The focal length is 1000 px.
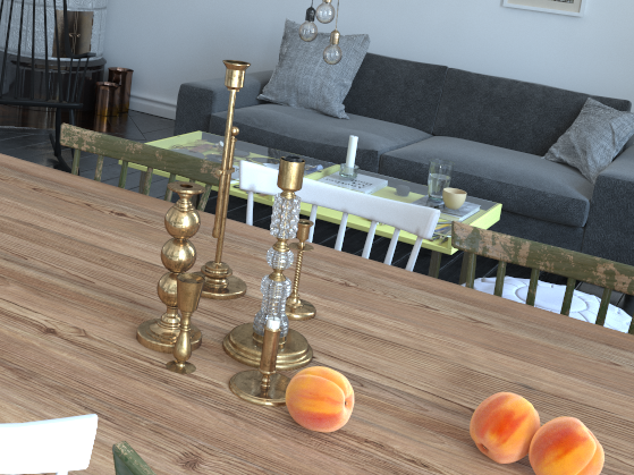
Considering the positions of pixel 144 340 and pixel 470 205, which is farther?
pixel 470 205

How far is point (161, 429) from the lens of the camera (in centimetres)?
129

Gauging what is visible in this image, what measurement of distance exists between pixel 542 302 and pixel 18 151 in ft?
10.7

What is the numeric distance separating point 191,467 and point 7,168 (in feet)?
4.31

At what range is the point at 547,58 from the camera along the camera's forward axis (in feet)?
18.0

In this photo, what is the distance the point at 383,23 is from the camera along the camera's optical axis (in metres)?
5.84

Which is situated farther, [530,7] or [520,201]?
[530,7]

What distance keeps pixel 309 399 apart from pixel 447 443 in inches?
7.9

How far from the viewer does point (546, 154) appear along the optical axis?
5053mm

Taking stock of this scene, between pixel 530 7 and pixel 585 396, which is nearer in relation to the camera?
pixel 585 396

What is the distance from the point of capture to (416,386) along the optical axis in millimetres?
1539

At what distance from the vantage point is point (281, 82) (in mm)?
5411

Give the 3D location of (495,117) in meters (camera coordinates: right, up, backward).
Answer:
(0.92, 0.63, -5.23)

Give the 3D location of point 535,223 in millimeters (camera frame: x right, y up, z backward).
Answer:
(963, 68, -4539)

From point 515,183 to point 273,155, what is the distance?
26.9ft

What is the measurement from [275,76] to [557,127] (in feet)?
4.95

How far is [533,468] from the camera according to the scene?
1.31m

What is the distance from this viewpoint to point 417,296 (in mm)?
1894

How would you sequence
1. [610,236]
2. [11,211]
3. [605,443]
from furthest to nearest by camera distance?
[610,236] > [11,211] > [605,443]

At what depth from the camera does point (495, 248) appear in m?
2.00

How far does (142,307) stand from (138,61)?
523 centimetres

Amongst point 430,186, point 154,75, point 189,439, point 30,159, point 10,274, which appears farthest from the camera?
point 154,75

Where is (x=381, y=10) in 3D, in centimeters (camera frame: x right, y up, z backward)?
(39, 134, -583)
